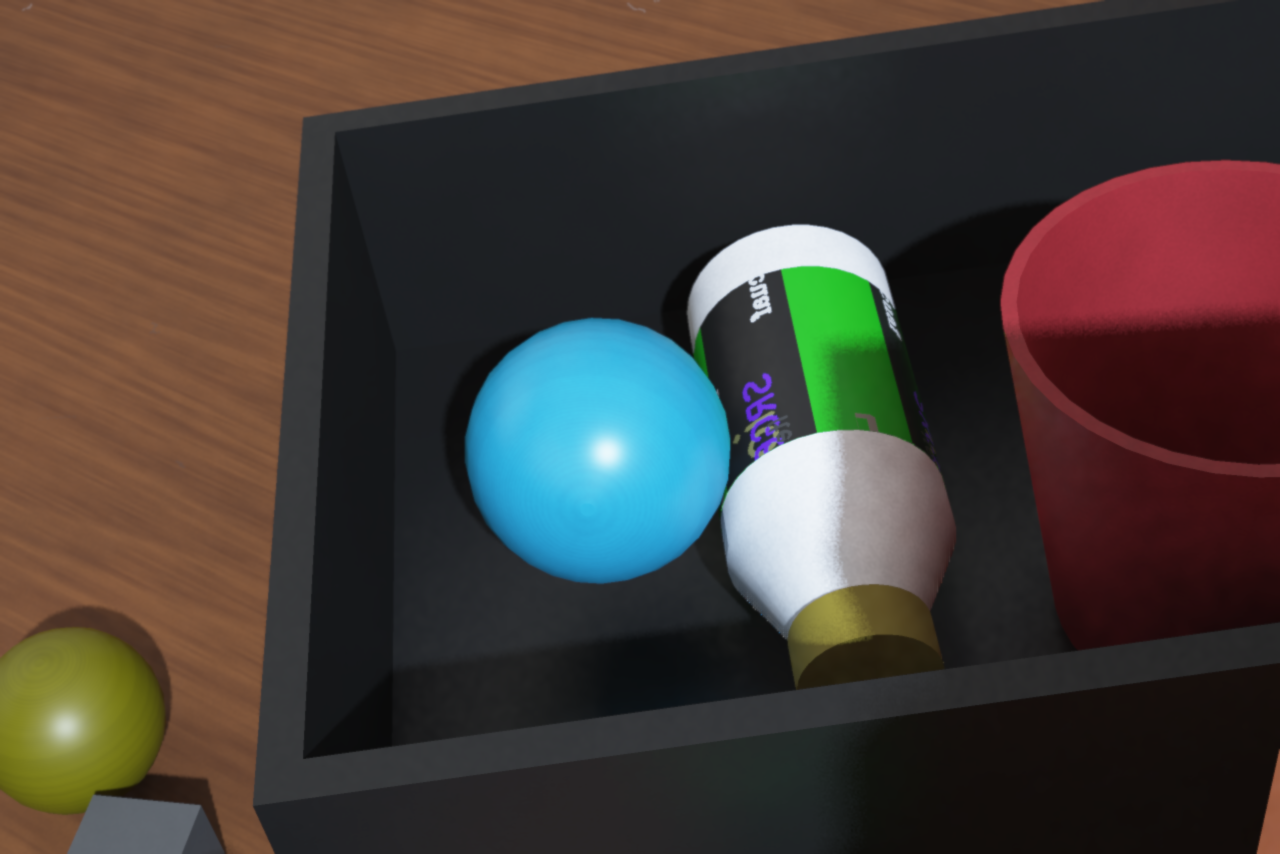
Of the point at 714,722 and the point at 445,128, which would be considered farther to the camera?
the point at 445,128

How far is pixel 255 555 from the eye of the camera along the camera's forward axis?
457mm

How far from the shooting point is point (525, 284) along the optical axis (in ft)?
1.602

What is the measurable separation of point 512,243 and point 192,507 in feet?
0.345

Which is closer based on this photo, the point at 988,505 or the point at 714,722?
the point at 714,722

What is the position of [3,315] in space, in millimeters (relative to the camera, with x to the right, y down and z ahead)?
(-182, -32, 535)

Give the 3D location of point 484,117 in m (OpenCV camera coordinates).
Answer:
(-0.038, -0.075, 0.451)

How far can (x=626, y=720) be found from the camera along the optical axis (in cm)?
31.7

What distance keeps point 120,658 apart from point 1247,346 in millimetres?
250

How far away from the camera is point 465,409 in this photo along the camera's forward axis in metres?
0.481

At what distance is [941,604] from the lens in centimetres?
41.8

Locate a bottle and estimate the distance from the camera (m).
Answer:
(824, 454), 0.387 m

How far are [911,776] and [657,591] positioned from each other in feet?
0.384

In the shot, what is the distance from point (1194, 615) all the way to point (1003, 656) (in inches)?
2.14

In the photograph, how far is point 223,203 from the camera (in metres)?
0.561

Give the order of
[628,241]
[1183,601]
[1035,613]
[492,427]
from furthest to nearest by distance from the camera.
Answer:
[628,241] → [1035,613] → [492,427] → [1183,601]

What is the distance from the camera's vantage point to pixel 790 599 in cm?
38.2

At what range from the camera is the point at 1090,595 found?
0.380 m
